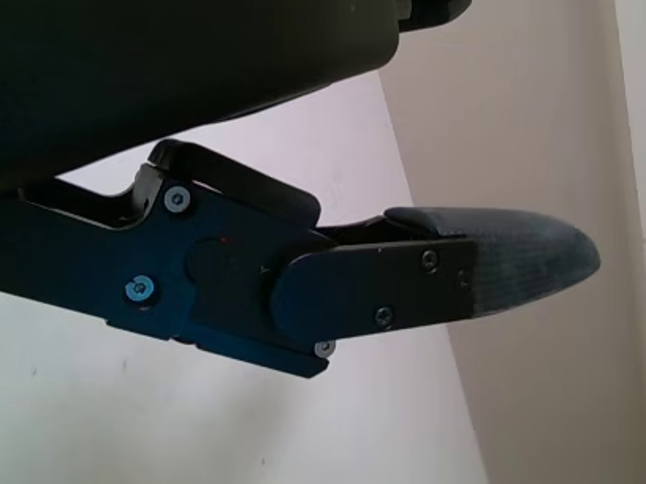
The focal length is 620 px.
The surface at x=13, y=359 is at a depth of 18.2 cm.
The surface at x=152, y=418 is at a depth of 22.8 cm.
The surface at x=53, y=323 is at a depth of 19.5 cm.
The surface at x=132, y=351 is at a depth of 22.3 cm.
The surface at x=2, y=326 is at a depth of 18.0 cm.
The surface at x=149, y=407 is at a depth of 22.7 cm.
